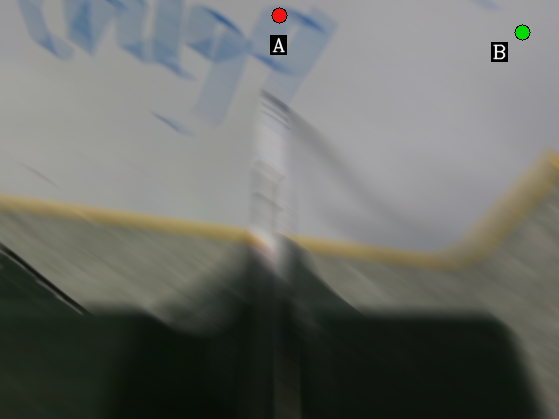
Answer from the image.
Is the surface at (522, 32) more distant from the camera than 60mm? Yep
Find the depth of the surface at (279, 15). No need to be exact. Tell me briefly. About 124mm.
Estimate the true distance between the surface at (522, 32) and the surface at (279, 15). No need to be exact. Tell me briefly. Roughly 88mm in a straight line.
